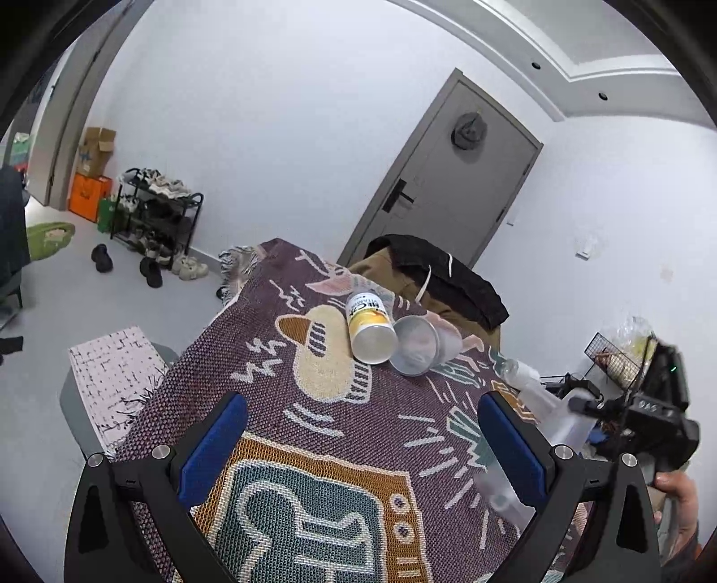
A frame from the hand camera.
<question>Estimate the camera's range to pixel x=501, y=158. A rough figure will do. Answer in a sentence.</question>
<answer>The distance from the camera to pixel x=501, y=158 comes out to 155cm.</answer>
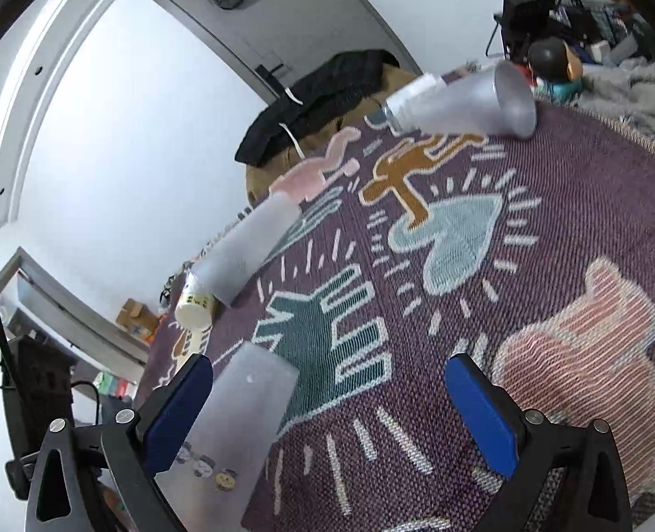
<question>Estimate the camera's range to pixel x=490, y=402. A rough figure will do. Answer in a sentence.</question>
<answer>The distance from the camera to pixel x=490, y=402 comes out to 7cm.</answer>
